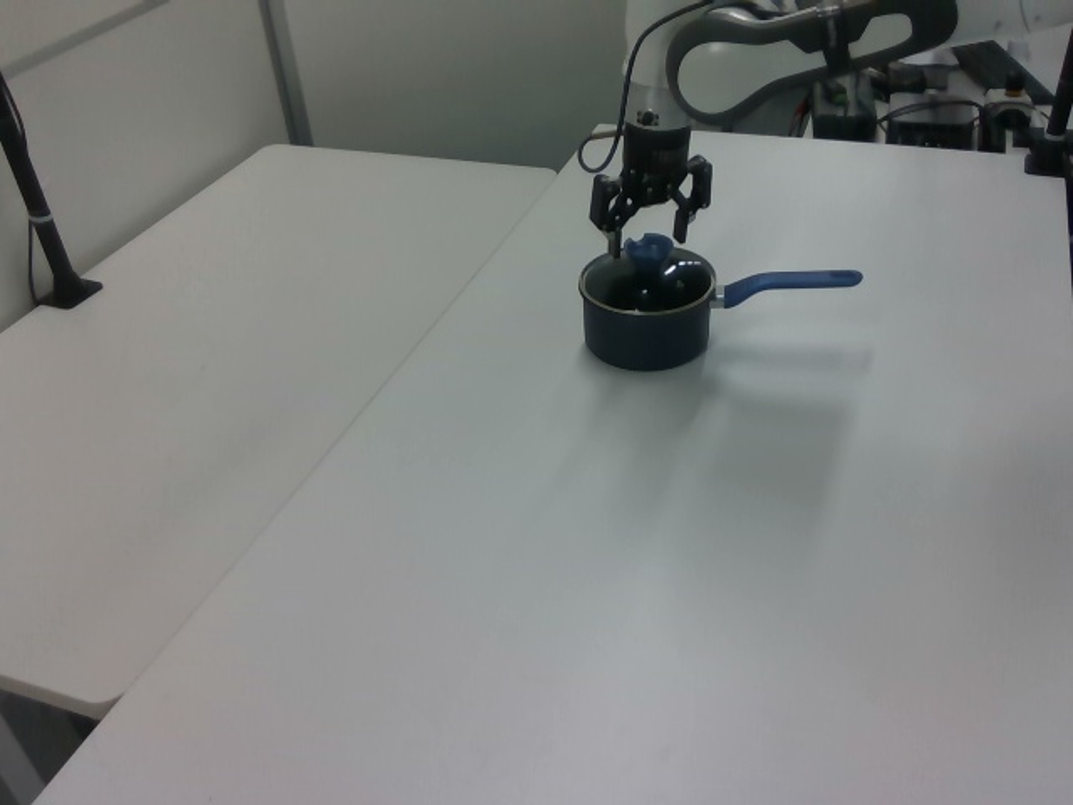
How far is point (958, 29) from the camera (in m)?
0.89
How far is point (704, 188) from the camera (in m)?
1.21
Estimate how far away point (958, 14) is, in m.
0.88
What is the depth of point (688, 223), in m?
1.24
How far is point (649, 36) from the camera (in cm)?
104.1
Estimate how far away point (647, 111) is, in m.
1.09
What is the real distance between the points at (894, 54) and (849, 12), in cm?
5.5
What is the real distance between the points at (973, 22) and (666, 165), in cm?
35.0
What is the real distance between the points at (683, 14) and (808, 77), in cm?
16.5
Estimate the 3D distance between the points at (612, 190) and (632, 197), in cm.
3.2
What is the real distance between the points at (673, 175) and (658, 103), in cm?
11.7
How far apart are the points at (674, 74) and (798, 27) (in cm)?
12.3
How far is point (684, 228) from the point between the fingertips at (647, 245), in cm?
4.8
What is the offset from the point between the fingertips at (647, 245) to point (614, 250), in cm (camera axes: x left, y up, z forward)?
4.3, -1.0, -2.4
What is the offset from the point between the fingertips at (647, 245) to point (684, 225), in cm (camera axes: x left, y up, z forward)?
-4.3, 2.3, -1.2
